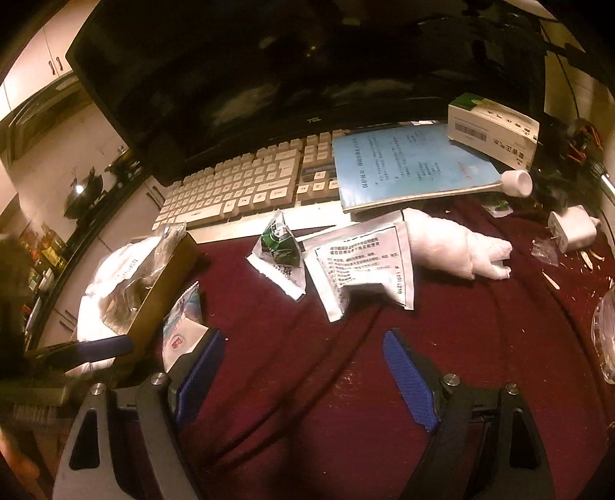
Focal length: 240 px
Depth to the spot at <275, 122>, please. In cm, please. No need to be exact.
~29cm
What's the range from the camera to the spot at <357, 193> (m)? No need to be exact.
~0.22m
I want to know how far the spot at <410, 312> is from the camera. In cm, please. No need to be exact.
~15cm
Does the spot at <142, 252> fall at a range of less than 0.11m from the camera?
no
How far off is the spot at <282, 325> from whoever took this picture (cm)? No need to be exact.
~18cm
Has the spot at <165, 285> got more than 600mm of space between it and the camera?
no
